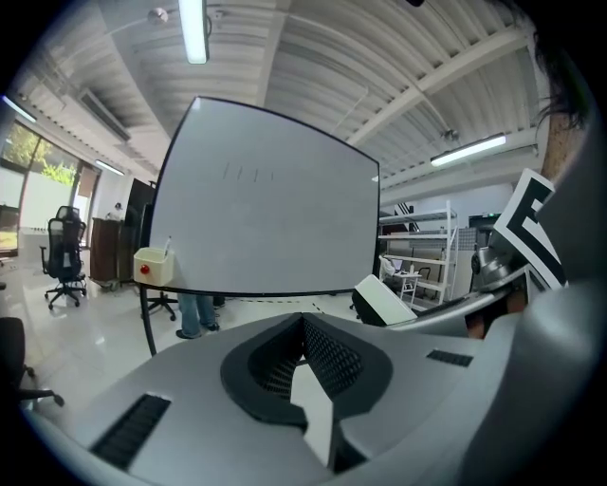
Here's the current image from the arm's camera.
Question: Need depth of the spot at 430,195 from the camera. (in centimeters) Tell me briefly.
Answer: 281.8 cm or so.

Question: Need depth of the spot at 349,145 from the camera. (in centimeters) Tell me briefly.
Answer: 79.7 cm or so.

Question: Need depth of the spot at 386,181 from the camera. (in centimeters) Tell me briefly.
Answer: 349.1 cm or so.

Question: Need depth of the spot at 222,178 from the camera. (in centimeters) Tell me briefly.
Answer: 50.0 cm or so.

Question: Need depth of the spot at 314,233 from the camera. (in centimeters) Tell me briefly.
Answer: 67.3 cm or so.

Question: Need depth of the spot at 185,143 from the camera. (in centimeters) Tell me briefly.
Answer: 42.3 cm or so.

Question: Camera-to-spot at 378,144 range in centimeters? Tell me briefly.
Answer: About 235.6 cm.

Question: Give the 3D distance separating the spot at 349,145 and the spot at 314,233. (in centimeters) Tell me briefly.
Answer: Around 64.7 cm.

